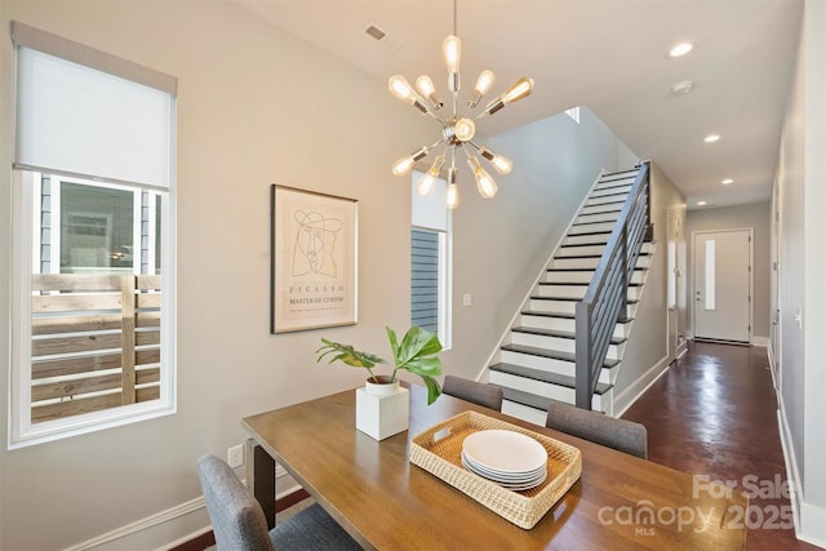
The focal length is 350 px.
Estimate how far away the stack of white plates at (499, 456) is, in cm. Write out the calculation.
Edges: (461, 460), (548, 460)
Actual size: about 27.7 cm
Size in pixels = 548 - 461 = 87 px
Distance = focal length * actual size / size in pixels = 350 * 27.7 / 87 = 111.4 cm
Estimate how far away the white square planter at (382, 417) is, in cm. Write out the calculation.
Edges: (381, 394), (381, 440)
Actual size: about 18.6 cm
Size in pixels = 440 - 394 = 46 px
Distance = focal length * actual size / size in pixels = 350 * 18.6 / 46 = 141.5 cm
